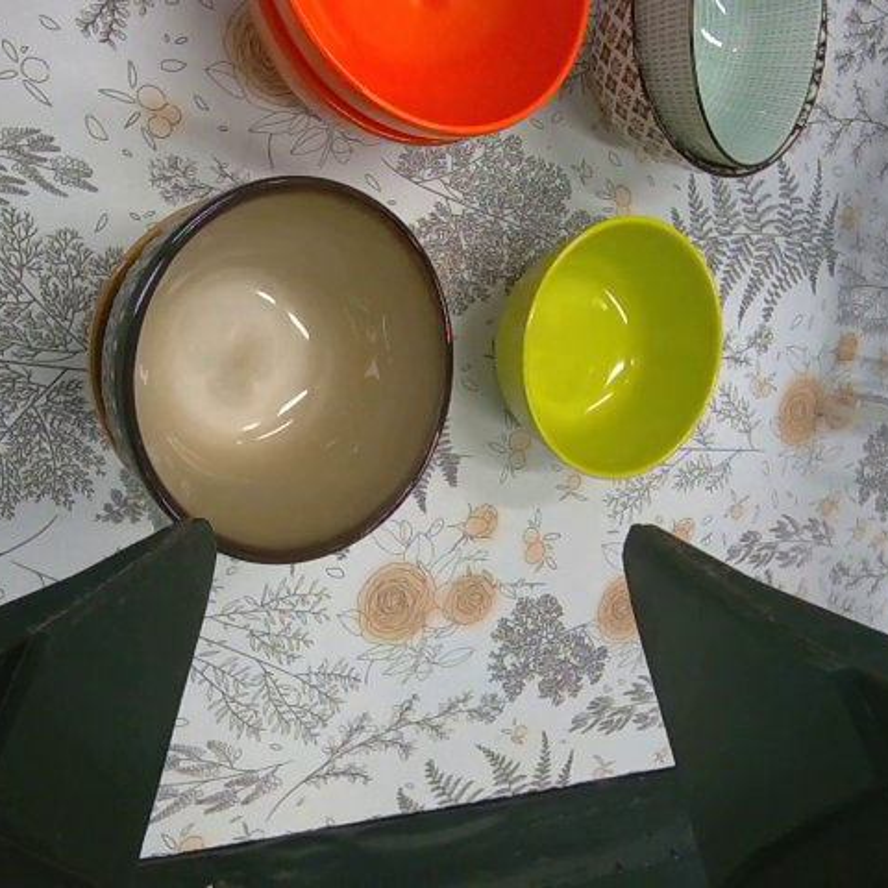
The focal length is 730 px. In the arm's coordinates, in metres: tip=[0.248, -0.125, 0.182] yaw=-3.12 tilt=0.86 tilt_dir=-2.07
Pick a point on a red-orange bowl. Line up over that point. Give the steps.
Red-orange bowl: at (457, 69)
Going straight down, the gripper lands at: (255, 456)
Error right in the picture ≈ 0.069 m
Error up in the picture ≈ 0.132 m
Picture right, in the arm's axes = (cos(yaw), sin(yaw)) = (cos(-3.12), sin(-3.12)) = (-1.000, -0.022)
Picture up, in the arm's axes = (-sin(yaw), cos(yaw)) = (0.022, -1.000)
Move = error right × picture right + error up × picture up = 0.069 × (-1.000, -0.022) + 0.132 × (0.022, -1.000) = (-0.066, -0.134) m
Goal = tip + move = (0.248, -0.125) + (-0.066, -0.134) = (0.182, -0.259) m
Length of the move = √((-0.066)² + (-0.134)²) = 0.149 m
Lined up before the move (within 0.02 m)? 0.149 ≥ 0.02, so no
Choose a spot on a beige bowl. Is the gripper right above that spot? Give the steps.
Beige bowl: at (272, 387)
Going straight down, the gripper lands at: (255, 456)
Error right in the picture ≈ 0.012 m
Error up in the picture ≈ 0.023 m
Picture right, in the arm's axes = (cos(yaw), sin(yaw)) = (cos(-3.12), sin(-3.12)) = (-1.000, -0.022)
Picture up, in the arm's axes = (-sin(yaw), cos(yaw)) = (0.022, -1.000)
Move = error right × picture right + error up × picture up = 0.012 × (-1.000, -0.022) + 0.023 × (0.022, -1.000) = (-0.011, -0.023) m
Goal = tip + move = (0.248, -0.125) + (-0.011, -0.023) = (0.237, -0.148) m
Length of the move = √((-0.011)² + (-0.023)²) = 0.025 m
Lined up (within 0.02 m)? 0.025 ≥ 0.02, so no
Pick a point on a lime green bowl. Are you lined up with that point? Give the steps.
Lime green bowl: at (609, 337)
Going straight down, the gripper lands at: (255, 456)
Error right in the picture ≈ 0.190 m
Error up in the picture ≈ 0.041 m
Picture right, in the arm's axes = (cos(yaw), sin(yaw)) = (cos(-3.12), sin(-3.12)) = (-1.000, -0.022)
Picture up, in the arm's axes = (-sin(yaw), cos(yaw)) = (0.022, -1.000)
Move = error right × picture right + error up × picture up = 0.190 × (-1.000, -0.022) + 0.041 × (0.022, -1.000) = (-0.189, -0.045) m
Goal = tip + move = (0.248, -0.125) + (-0.189, -0.045) = (0.059, -0.170) m
Length of the move = √((-0.189)² + (-0.045)²) = 0.194 m
Lined up (within 0.02 m)? 0.194 ≥ 0.02, so no
